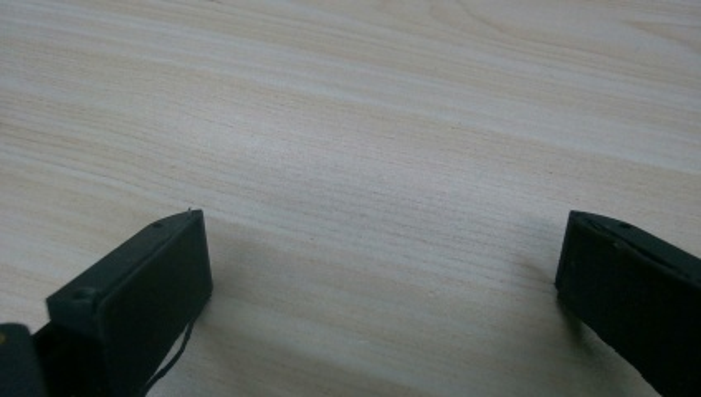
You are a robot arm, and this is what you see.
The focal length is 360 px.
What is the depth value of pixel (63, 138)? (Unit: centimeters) 12.3
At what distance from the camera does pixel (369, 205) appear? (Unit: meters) 0.112
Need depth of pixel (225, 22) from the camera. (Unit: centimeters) 14.9
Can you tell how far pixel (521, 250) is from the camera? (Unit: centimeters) 10.6
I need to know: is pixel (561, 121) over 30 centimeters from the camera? no
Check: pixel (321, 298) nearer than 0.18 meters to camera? yes
